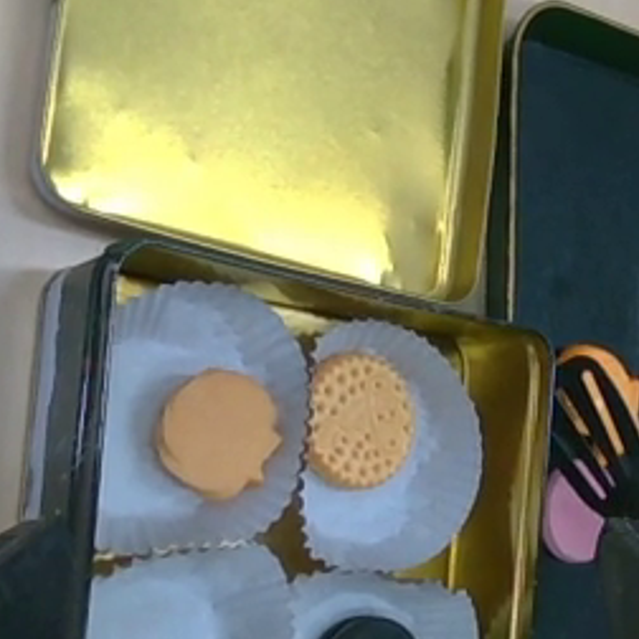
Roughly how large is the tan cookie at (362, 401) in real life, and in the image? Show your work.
Real size ≈ 4.8 cm
Edges: (362, 353), (362, 488)
Size in the image = 488 - 353 = 135 px
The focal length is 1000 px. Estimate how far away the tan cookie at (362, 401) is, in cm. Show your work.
Distance = focal length * real size / size in the image = 1000 * 4.8 / 135 = 35.6 cm
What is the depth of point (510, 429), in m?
0.372
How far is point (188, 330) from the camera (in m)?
0.310
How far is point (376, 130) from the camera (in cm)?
37.9
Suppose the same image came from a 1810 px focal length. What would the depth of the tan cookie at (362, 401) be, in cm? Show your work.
Distance = focal length * real size / size in the image = 1810 * 4.8 / 135 = 64.4 cm
